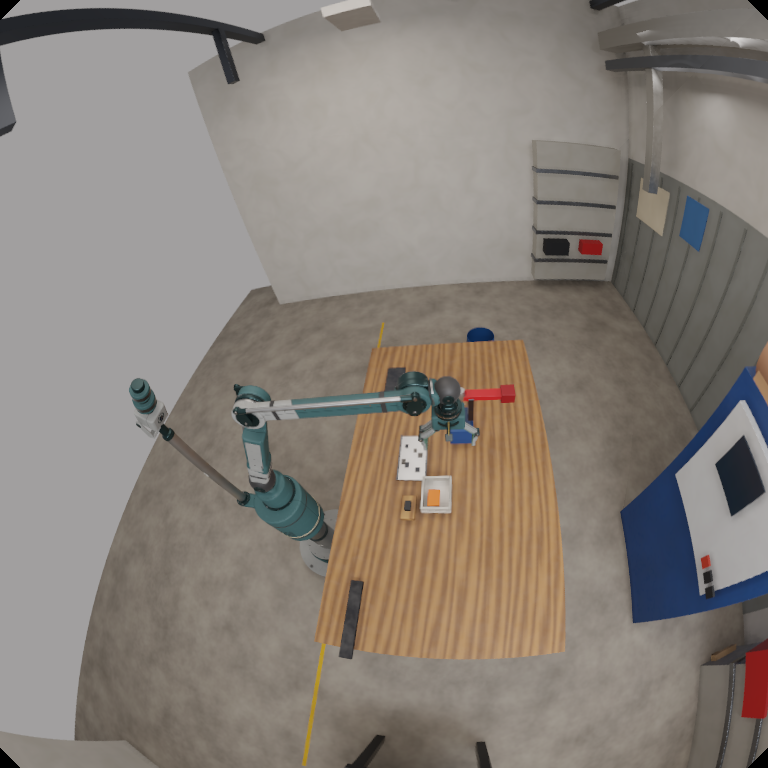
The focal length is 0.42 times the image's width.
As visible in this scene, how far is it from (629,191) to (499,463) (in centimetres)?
389.3

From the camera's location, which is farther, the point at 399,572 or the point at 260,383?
the point at 260,383

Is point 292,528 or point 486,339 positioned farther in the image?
point 486,339

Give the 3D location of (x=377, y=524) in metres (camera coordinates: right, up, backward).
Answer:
(-0.033, -0.715, -1.516)

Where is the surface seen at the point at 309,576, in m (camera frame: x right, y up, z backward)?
(-0.567, -1.466, -2.079)

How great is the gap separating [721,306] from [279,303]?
5.804m

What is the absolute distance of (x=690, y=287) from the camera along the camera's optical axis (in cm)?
198.6

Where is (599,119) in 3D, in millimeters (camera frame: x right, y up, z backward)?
(2508, 3079, -2173)

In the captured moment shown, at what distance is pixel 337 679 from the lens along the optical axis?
1.499 m

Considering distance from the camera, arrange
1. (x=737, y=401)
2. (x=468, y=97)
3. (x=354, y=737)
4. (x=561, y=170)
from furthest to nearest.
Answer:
(x=561, y=170)
(x=468, y=97)
(x=354, y=737)
(x=737, y=401)

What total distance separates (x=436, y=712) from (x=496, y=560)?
1.298 meters

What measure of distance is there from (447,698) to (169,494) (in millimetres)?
3243

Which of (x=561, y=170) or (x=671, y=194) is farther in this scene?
(x=561, y=170)

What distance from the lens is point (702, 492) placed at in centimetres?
93.0

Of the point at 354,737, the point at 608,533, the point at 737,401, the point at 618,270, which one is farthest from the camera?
the point at 618,270

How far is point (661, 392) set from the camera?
2412mm

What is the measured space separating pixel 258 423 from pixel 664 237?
4044mm

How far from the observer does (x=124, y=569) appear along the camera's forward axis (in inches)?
86.63

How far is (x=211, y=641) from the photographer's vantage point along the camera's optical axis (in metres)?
1.724

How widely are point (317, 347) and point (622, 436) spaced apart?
3521 millimetres

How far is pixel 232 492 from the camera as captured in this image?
148.0 cm

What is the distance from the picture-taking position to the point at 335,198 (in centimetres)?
355.8

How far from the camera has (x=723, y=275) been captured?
58.01 inches
